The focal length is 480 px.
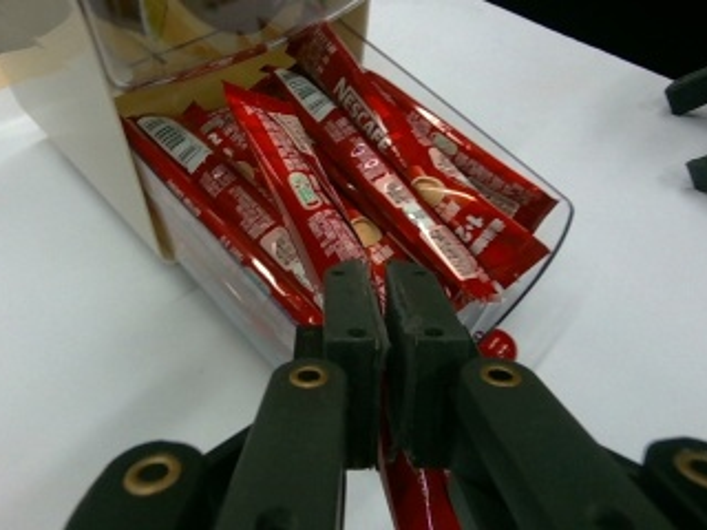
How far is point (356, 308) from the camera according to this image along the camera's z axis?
0.283 ft

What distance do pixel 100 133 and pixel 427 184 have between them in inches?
5.03

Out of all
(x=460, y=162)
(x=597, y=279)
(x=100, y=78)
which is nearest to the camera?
(x=100, y=78)

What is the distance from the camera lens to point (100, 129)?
17.3 centimetres

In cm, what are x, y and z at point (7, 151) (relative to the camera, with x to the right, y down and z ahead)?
(-20.7, -6.8, 27.8)

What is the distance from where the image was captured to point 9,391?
19.1cm

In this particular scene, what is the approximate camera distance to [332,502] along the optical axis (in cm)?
4.8

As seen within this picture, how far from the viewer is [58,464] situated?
176mm

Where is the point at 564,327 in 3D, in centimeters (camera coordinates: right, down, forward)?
(10.1, 3.0, 23.3)

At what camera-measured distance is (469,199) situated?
192mm

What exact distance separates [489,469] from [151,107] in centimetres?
19.7

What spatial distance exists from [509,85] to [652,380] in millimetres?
235

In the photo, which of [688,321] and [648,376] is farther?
[688,321]

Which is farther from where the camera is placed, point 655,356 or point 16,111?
point 16,111

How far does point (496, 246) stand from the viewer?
0.193 m

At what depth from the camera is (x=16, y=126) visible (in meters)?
0.292

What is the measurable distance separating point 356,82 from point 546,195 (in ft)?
0.297
